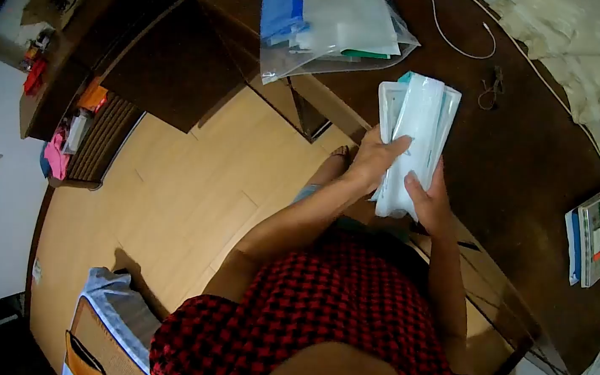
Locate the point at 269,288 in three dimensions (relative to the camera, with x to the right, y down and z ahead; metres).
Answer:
(-0.037, 0.111, 0.275)

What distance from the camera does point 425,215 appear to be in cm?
34.5

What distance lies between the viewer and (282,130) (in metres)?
1.180

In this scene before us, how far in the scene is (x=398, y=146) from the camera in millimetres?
354

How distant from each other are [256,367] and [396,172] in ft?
1.109

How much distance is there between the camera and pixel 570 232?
367 mm

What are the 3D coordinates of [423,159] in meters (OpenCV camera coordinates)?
(0.184, -0.045, 0.361)

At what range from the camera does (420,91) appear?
0.330 metres

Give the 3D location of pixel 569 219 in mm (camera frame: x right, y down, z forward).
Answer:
(643, 59, 371)

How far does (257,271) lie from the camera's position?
31.0 cm

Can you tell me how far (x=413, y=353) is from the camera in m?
0.215

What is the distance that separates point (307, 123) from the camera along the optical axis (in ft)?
3.686

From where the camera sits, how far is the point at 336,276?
303 mm

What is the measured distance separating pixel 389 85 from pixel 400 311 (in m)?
0.302

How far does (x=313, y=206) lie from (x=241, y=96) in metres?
1.012

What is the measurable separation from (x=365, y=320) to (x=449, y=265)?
174mm

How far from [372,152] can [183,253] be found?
123.9 cm
